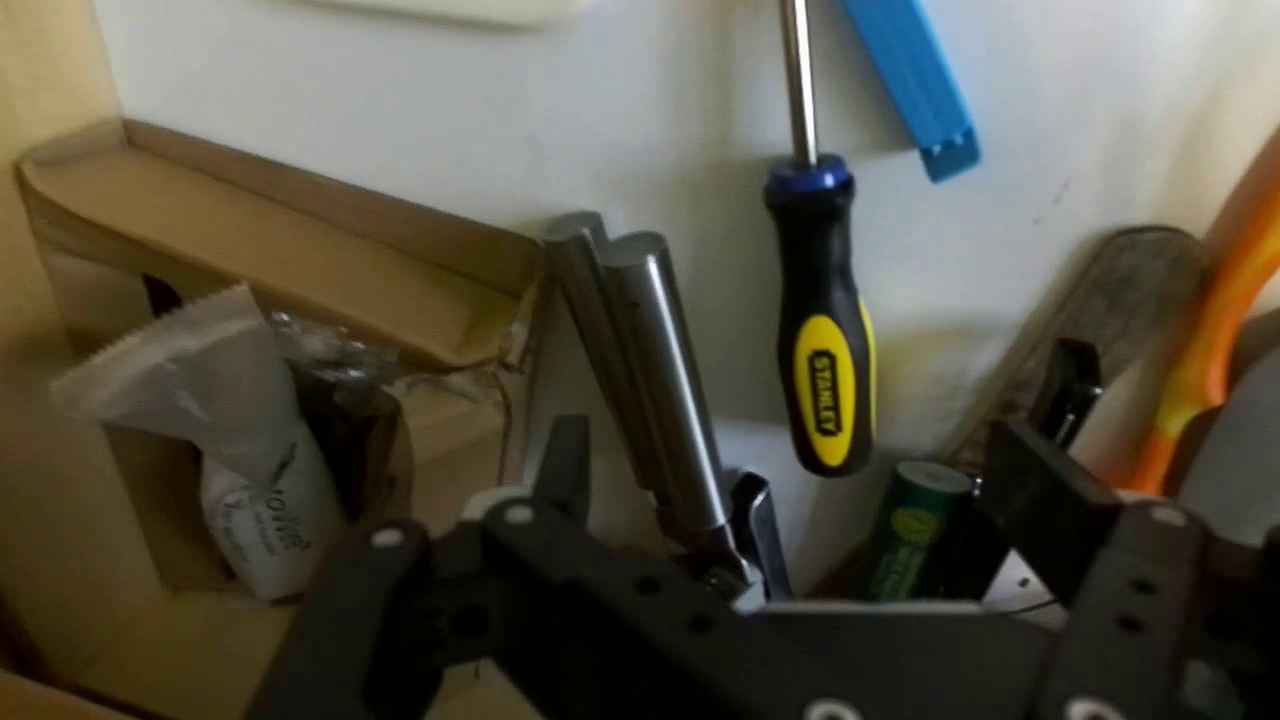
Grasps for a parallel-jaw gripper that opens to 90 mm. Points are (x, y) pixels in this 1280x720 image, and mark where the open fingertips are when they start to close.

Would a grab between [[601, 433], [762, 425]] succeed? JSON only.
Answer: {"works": true}

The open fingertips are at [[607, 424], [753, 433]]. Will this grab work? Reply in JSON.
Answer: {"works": true}

